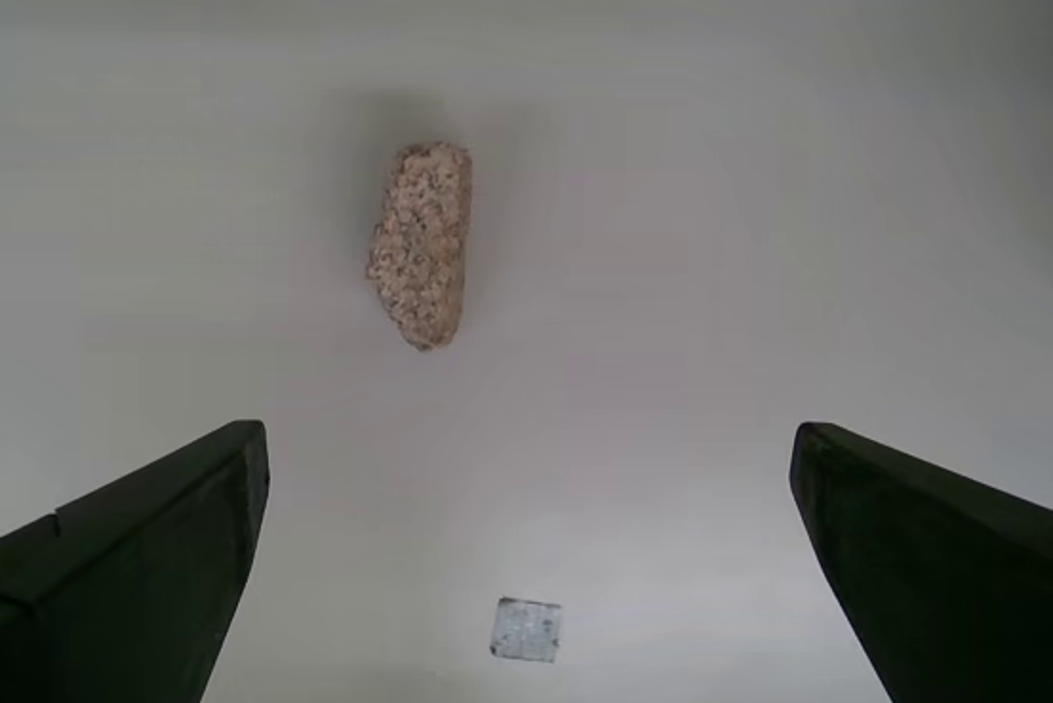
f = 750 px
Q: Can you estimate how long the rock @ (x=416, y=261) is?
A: 0.062 metres
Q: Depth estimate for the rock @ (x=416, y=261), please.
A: 0.231 metres
